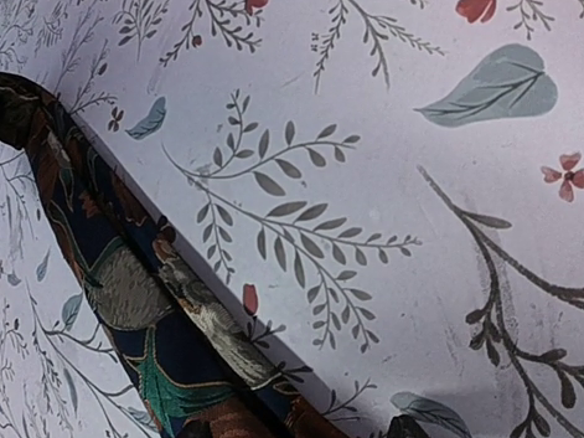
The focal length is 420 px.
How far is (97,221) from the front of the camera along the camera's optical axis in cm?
15.3

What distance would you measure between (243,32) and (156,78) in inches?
1.90

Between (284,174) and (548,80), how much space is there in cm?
7.6

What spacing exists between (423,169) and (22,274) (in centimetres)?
25.5

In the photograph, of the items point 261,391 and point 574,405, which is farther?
point 261,391

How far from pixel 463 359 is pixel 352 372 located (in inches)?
1.15

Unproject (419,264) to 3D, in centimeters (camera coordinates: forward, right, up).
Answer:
(9.7, 3.0, -1.1)

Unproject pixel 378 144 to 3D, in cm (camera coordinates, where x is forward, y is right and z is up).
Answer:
(10.6, 2.2, 1.9)

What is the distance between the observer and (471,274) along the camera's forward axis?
9.0 cm

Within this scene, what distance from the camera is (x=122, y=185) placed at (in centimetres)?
16.0

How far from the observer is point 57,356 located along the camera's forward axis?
0.20 metres

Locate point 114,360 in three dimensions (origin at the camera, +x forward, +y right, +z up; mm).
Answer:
(166, -77, -61)

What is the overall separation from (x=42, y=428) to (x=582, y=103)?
1.016 feet

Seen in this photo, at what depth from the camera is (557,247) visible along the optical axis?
79mm

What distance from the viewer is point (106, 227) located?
150 mm

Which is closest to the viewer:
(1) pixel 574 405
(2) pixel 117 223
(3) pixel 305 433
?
(1) pixel 574 405

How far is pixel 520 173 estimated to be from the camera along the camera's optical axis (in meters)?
0.09

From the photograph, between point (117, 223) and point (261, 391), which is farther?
point (117, 223)

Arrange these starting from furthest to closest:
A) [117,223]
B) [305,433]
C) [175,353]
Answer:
[117,223] > [175,353] > [305,433]

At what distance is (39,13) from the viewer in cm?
28.6

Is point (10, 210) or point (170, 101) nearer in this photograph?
point (170, 101)

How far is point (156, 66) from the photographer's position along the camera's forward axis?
16.5cm

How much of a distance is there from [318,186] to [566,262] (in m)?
0.07
